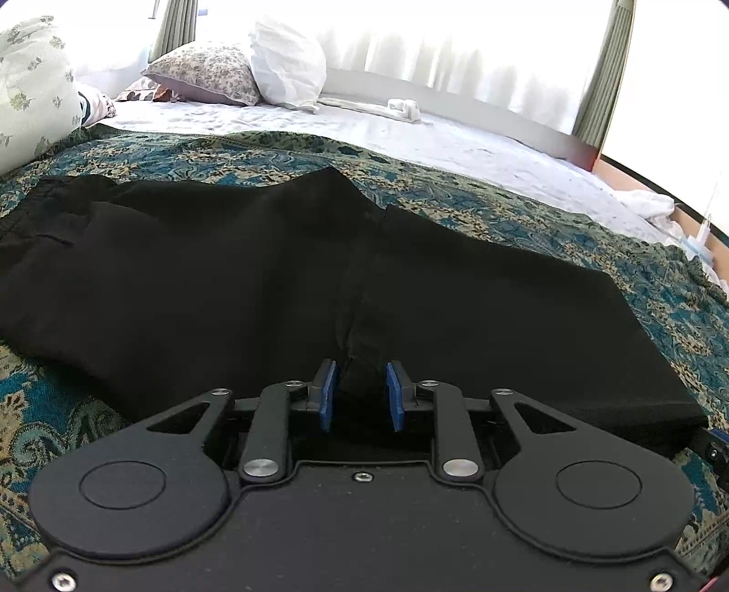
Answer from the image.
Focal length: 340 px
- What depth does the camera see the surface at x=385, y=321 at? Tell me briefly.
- Along the camera's viewing axis, the surface at x=385, y=321 is 8.1 inches out.
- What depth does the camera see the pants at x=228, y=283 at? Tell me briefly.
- Along the camera's viewing axis, the pants at x=228, y=283 is 8.0 inches out.
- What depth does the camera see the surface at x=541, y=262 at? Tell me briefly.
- Along the camera's viewing axis, the surface at x=541, y=262 is 11.8 inches out.
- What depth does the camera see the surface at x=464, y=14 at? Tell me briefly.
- Along the camera's viewing axis, the surface at x=464, y=14 is 46.5 inches out.
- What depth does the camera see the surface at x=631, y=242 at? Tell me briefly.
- Along the camera's viewing axis, the surface at x=631, y=242 is 21.6 inches out.
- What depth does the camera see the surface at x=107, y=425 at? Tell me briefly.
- Along the camera's viewing axis, the surface at x=107, y=425 is 4.6 inches out.
